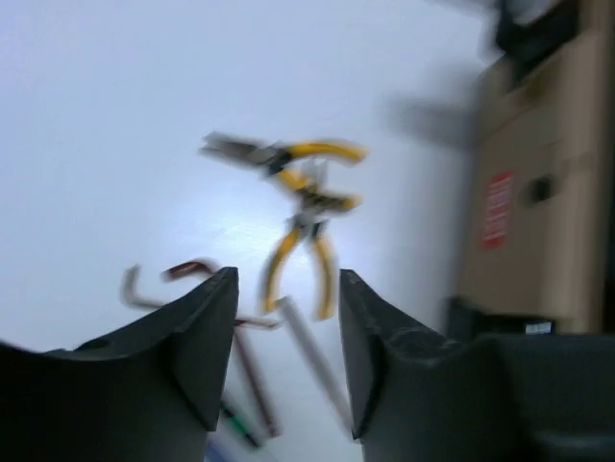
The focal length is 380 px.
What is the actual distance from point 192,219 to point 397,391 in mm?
335

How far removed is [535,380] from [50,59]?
47.5cm

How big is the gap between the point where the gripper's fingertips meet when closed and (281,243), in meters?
0.23

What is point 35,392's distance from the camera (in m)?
0.04

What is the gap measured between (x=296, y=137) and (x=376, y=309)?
331mm

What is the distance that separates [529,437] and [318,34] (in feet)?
1.57

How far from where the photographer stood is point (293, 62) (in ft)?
1.39

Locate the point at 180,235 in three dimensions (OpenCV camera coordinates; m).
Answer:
(-0.115, 0.001, 0.363)

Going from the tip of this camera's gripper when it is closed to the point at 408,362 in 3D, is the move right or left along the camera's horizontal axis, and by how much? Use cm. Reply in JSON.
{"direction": "right", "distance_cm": 2.2}

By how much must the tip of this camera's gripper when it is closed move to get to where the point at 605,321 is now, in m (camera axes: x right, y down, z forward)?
(0.193, 0.037, 0.080)

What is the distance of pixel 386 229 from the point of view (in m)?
0.40

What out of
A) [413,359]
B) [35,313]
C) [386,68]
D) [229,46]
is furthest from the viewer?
[386,68]

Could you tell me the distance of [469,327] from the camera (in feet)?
0.81

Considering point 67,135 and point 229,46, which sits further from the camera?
point 229,46

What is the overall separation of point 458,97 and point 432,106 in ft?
0.13

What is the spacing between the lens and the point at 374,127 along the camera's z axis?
42.6 centimetres

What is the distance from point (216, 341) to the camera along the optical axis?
0.11 m

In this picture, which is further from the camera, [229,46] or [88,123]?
[229,46]

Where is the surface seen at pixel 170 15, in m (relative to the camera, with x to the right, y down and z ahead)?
(-0.141, -0.238, 0.407)

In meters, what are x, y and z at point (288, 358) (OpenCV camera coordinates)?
(-0.011, 0.118, 0.358)

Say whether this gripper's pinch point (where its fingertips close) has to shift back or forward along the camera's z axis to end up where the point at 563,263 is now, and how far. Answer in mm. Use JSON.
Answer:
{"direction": "forward", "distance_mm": 85}

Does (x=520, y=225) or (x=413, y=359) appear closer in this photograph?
(x=413, y=359)

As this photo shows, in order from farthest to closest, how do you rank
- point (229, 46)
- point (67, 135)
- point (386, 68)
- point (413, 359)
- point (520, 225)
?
point (386, 68) → point (229, 46) → point (67, 135) → point (520, 225) → point (413, 359)

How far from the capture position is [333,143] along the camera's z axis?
1.324ft

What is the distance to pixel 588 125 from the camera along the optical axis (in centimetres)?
25.8

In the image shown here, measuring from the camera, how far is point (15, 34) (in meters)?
0.37

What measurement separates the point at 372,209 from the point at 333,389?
0.19 meters
